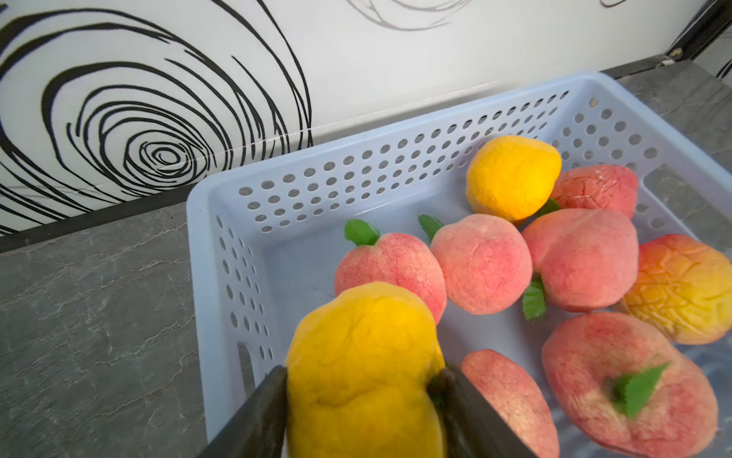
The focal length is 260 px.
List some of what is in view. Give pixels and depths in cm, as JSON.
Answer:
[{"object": "pink peach", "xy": [390, 270], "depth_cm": 15.0}, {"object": "blue basket", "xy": [317, 179], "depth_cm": 18.9}, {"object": "yellow peach", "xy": [357, 328], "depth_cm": 8.2}]

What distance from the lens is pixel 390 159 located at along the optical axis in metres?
0.204

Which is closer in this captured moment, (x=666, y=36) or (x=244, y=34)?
(x=244, y=34)

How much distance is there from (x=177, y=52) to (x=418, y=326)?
255mm

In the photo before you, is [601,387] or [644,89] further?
[644,89]

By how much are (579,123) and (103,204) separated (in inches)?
18.67

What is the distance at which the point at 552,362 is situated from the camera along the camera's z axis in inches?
6.51

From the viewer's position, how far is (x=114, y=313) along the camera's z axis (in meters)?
0.201

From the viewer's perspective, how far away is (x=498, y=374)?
139 mm

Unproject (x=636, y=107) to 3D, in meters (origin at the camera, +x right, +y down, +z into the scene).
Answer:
(0.217, -0.092, 0.203)

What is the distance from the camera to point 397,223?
239 millimetres

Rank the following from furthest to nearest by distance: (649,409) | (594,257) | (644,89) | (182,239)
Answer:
(644,89) > (182,239) > (594,257) > (649,409)

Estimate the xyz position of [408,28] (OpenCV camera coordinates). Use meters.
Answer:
(0.044, -0.186, 0.252)

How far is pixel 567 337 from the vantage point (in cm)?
16.1

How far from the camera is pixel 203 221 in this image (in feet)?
0.480

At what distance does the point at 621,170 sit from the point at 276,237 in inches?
11.06

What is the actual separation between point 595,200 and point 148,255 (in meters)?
0.369

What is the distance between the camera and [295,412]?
7.6cm
